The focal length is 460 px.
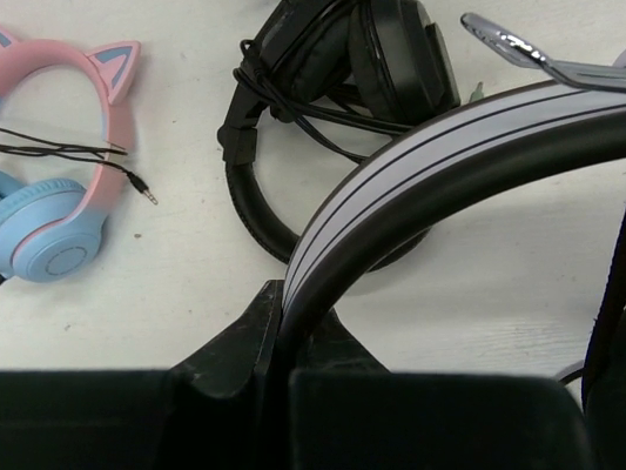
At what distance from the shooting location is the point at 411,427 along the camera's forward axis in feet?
0.105

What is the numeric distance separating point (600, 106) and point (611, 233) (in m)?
0.259

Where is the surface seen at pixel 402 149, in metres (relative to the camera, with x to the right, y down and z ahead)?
(0.018, -0.017, 0.094)

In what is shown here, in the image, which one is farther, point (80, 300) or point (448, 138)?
point (80, 300)

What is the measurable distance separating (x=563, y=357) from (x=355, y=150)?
19.8cm

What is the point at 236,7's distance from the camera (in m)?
0.354

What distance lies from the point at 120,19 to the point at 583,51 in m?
0.352

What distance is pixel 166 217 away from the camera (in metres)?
0.385

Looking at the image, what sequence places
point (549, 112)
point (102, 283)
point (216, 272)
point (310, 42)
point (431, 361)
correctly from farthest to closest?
point (102, 283), point (216, 272), point (431, 361), point (310, 42), point (549, 112)

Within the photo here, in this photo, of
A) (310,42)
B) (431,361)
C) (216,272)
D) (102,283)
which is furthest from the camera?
(102,283)

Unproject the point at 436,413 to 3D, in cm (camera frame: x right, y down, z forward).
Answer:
(0.9, 1.3, 3.3)

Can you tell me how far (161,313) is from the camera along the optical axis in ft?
1.290

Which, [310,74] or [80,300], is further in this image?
[80,300]

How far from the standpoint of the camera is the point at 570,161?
71 mm

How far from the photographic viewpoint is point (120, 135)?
0.364 meters

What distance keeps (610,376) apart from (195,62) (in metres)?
0.343

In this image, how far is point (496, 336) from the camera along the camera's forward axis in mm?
312

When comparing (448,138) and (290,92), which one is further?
(290,92)

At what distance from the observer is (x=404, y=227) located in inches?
3.11

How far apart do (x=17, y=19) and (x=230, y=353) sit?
1.547 feet

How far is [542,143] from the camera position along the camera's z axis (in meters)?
0.072

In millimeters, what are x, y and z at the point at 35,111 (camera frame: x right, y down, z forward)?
(-252, -113, 418)

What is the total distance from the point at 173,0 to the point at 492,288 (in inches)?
12.98
